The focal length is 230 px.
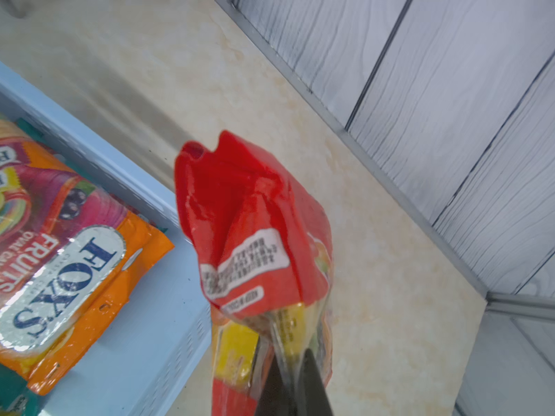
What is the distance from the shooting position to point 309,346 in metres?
0.065

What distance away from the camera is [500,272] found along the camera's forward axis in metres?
0.358

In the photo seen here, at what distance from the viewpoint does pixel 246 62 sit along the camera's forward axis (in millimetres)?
330

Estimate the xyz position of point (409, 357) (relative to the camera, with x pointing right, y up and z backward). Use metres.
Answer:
(0.200, -0.210, -0.326)

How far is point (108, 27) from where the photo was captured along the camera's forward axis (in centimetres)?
28.5

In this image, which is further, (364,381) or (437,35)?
(364,381)

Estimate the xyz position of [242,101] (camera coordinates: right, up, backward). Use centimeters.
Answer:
(-4.4, 12.9, -31.8)

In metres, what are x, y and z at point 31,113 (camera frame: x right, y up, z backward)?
(-0.188, 0.067, -0.197)

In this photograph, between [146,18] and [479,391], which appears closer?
[146,18]

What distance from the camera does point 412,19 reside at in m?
0.228

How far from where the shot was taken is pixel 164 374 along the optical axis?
0.224 meters

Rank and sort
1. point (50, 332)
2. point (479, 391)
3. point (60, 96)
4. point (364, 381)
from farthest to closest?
1. point (479, 391)
2. point (364, 381)
3. point (60, 96)
4. point (50, 332)

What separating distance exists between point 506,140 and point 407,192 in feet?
0.449

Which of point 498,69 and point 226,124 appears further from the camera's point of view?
point 226,124

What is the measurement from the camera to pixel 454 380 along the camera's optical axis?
34.6cm

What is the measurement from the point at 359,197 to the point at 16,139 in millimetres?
352

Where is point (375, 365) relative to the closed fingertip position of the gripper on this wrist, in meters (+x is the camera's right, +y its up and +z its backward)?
(0.130, -0.150, -0.215)

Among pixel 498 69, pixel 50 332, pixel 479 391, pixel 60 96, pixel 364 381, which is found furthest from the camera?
pixel 479 391

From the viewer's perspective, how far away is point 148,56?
29.2 cm

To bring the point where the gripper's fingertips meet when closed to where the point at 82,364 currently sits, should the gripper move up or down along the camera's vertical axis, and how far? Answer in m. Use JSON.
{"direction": "down", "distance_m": 0.079}

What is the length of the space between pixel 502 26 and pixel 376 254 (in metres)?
0.258

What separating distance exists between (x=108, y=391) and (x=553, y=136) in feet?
1.601

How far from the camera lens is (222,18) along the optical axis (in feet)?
1.087

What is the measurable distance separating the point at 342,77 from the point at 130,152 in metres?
0.267

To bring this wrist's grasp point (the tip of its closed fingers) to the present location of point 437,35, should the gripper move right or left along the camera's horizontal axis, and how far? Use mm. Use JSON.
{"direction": "right", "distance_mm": 148}

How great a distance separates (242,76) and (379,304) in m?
0.354

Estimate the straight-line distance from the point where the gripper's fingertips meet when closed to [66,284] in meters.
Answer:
0.187
